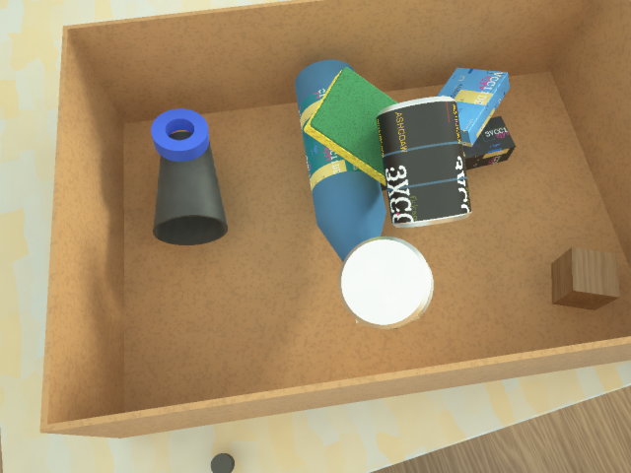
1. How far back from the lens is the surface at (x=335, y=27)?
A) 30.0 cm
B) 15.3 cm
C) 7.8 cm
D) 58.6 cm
D) 58.6 cm
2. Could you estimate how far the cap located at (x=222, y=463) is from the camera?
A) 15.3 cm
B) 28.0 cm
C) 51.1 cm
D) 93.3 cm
C) 51.1 cm
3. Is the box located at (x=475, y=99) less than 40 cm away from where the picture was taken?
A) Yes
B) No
B) No
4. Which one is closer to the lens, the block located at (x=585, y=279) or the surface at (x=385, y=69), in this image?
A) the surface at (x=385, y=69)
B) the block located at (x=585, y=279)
B) the block located at (x=585, y=279)
